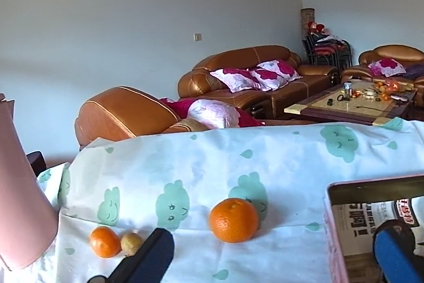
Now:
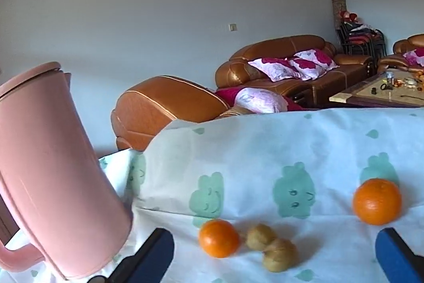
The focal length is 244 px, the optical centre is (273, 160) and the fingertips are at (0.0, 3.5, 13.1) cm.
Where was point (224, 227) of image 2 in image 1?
[107, 233]
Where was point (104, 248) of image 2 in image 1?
[35, 246]
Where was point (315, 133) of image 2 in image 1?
[196, 154]
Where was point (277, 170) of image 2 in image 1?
[160, 187]
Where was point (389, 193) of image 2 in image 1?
[238, 214]
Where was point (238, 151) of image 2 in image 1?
[134, 169]
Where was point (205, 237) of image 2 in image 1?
[92, 239]
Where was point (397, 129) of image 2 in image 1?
[273, 149]
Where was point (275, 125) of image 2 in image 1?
[166, 146]
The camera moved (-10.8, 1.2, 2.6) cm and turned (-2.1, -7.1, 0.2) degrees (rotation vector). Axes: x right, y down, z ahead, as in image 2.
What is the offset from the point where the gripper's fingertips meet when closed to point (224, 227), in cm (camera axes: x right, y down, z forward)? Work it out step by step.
Match in image 1: (107, 233)
Lens distortion: too large to triangulate
Depth by eye ~ 20.1 cm
Right of the camera ~ -4.2 cm
Down from the camera ~ 5.7 cm
From the fingertips = (right, down, depth) - fingertips = (-4.2, 5.7, 20.1) - (0.0, 3.5, 13.1) = (-4.2, 2.2, 7.0) cm
Is that point where the fingertips would close? no
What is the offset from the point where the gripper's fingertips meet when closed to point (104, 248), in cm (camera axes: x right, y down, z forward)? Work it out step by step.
Match in image 1: (35, 246)
Lens distortion: too large to triangulate
Depth by eye ~ 20.4 cm
Right of the camera ~ -18.3 cm
Down from the camera ~ 9.5 cm
From the fingertips = (right, down, depth) - fingertips = (-18.3, 9.5, 20.4) - (0.0, 3.5, 13.1) = (-18.3, 6.0, 7.3) cm
Is that point where the fingertips would close? no
